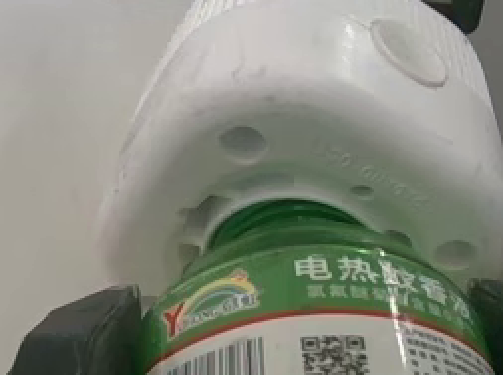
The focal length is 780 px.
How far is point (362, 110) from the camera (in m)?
0.088
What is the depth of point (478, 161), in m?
0.097
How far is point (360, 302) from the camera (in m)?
0.075
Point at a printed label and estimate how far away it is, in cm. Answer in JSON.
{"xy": [289, 330], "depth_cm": 7.3}
